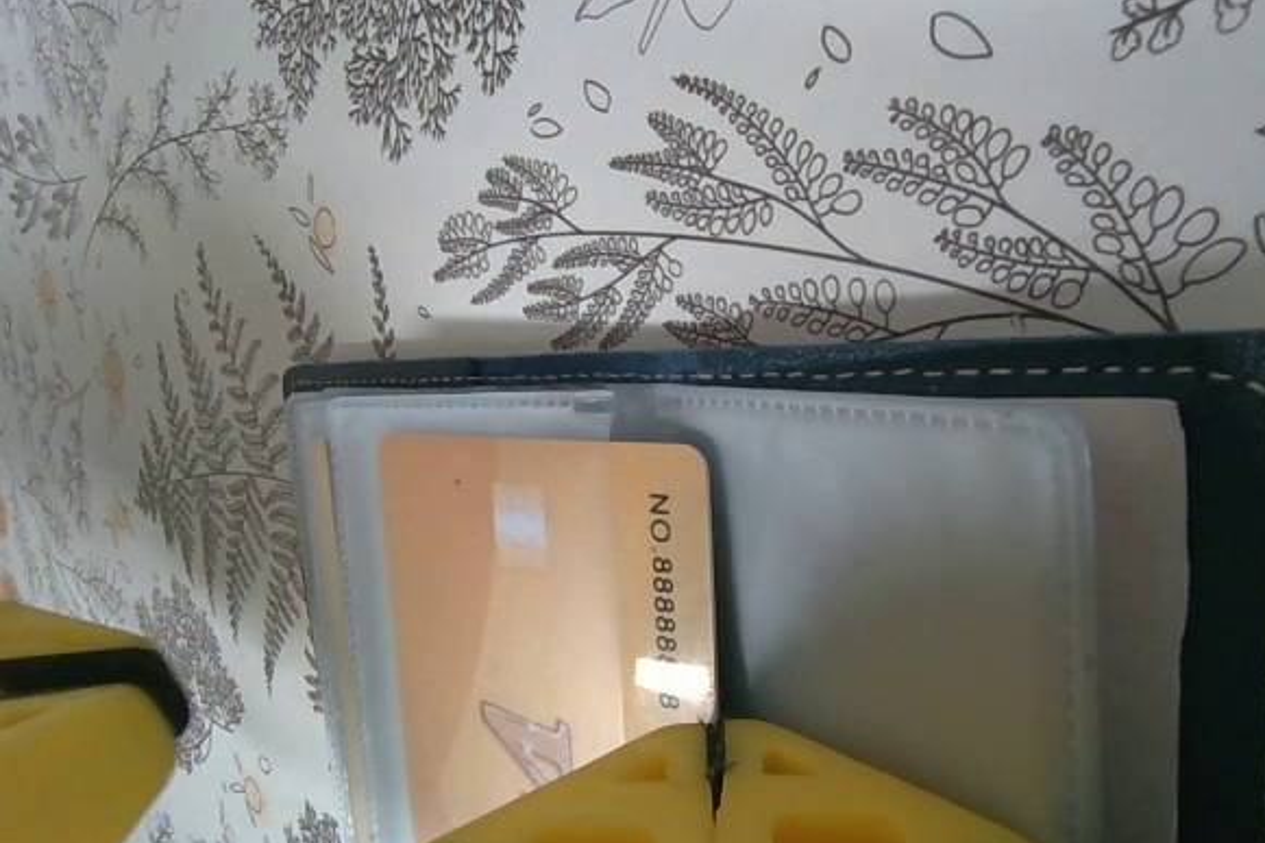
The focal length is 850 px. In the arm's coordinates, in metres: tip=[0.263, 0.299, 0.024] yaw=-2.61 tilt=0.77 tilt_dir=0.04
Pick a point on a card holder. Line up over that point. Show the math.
Card holder: at (1255, 395)
Where the gripper would land: (776, 731)
Offset right in the picture ≈ 0.048 m
Offset up in the picture ≈ 0.042 m
Picture right, in the arm's axes = (cos(yaw), sin(yaw)) = (cos(-2.61), sin(-2.61)) = (-0.862, -0.507)
Picture up, in the arm's axes = (-sin(yaw), cos(yaw)) = (0.507, -0.862)
Move = offset right × picture right + offset up × picture up = 0.048 × (-0.862, -0.507) + 0.042 × (0.507, -0.862) = (-0.020, -0.061) m
New position = tip + move = (0.263, 0.299) + (-0.020, -0.061) = (0.243, 0.238) m
Length of the move = √((-0.020)² + (-0.061)²) = 0.064 m
Lined up already (within 0.02 m)? 0.064 ≥ 0.02, so no
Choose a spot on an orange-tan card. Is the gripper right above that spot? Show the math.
Orange-tan card: at (549, 563)
Where the gripper would land: (776, 731)
Offset right in the picture ≈ -0.024 m
Offset up in the picture ≈ 0.020 m
Picture right, in the arm's axes = (cos(yaw), sin(yaw)) = (cos(-2.61), sin(-2.61)) = (-0.862, -0.507)
Picture up, in the arm's axes = (-sin(yaw), cos(yaw)) = (0.507, -0.862)
Move = offset right × picture right + offset up × picture up = -0.024 × (-0.862, -0.507) + 0.020 × (0.507, -0.862) = (0.031, -0.005) m
New position = tip + move = (0.263, 0.299) + (0.031, -0.005) = (0.294, 0.294) m
Length of the move = √(0.031² + (-0.005)²) = 0.031 m
Lined up (within 0.02 m)? 0.031 ≥ 0.02, so no
